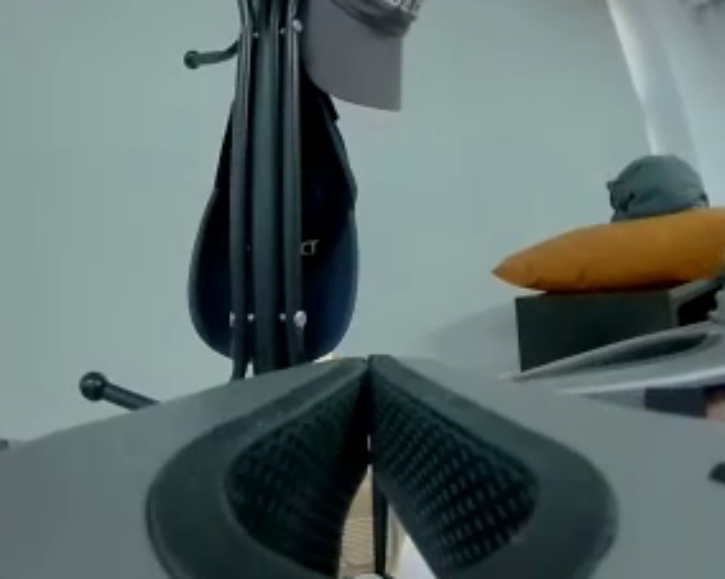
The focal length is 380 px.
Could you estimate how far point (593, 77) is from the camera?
1423mm

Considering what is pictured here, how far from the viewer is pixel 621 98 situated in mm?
1509

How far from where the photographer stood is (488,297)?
1141 mm

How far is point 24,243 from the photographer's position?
66.6 centimetres

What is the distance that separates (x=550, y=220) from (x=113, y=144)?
1.333 meters

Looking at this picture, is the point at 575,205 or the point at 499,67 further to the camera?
the point at 575,205

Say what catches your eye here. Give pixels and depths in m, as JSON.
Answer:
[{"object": "rack", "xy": [274, 49], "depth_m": 0.271}]

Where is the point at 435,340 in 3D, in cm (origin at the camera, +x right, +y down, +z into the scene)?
(19.7, 14.3, 106.8)

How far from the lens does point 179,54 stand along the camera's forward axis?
0.767 m

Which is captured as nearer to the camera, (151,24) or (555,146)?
(151,24)

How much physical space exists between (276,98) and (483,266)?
967mm

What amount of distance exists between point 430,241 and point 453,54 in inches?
25.68

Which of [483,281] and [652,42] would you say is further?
[652,42]

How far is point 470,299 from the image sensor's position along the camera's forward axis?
1.113 m

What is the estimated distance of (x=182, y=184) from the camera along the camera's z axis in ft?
2.618

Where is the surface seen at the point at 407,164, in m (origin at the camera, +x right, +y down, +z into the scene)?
(0.126, -0.346, 1.028)

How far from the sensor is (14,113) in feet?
2.051

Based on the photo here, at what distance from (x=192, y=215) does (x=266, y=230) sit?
62.6 centimetres
